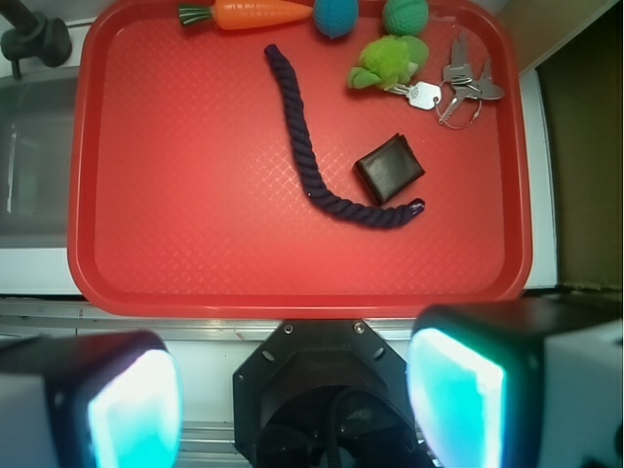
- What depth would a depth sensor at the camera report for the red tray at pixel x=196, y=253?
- Roughly 28.7 centimetres.
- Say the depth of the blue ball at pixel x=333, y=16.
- Roughly 27.2 centimetres.
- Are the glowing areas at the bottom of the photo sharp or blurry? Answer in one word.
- Blurry
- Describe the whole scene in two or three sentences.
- A red tray seen from above holds a dark twisted rope, a small dark brown or black block-like item, a set of keys with a fuzzy green attachment, a carrot toy, and blue and green balls. Part of a grey basin is visible at the left, and a brown surface is at the right. Along the bottom edge are dark gripper parts with bright cyan glowing areas.
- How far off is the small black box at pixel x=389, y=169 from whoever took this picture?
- Roughly 27.2 centimetres.
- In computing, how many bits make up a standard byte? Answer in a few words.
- Eight bits
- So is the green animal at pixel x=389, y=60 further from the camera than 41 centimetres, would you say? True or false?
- False.
